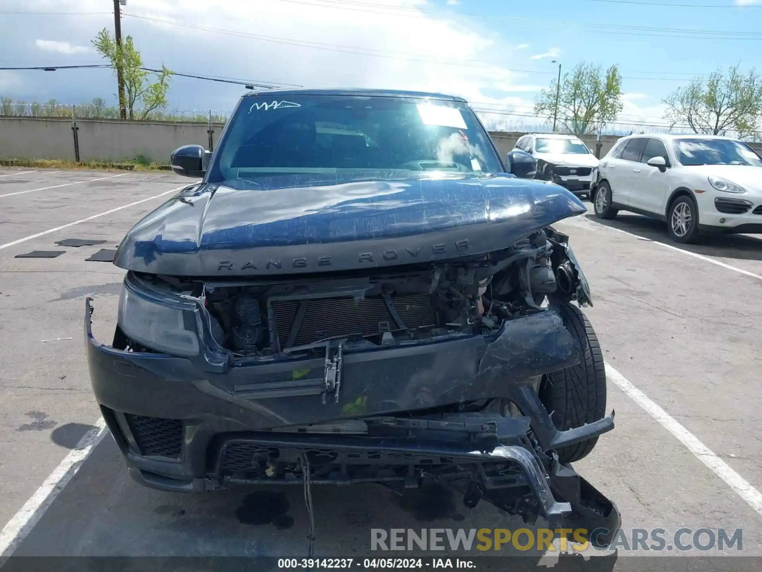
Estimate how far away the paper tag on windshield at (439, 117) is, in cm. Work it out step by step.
Edges: (416, 106), (467, 128)
True span ~ 36.1 cm
Span in pixels = sqrt((467 - 416)**2 + (128 - 106)**2) = 56 px
Focal length ~ 610 px
Depth = focal length * true span / span in pixels = 610 * 36.1 / 56 = 393.2 cm
